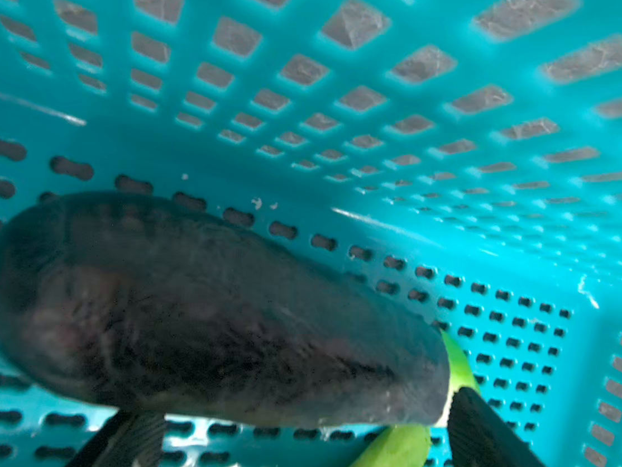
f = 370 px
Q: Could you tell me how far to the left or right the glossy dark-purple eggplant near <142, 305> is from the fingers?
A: Around 3 cm to the left.
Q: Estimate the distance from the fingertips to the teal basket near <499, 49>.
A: I'd put it at 9 cm.
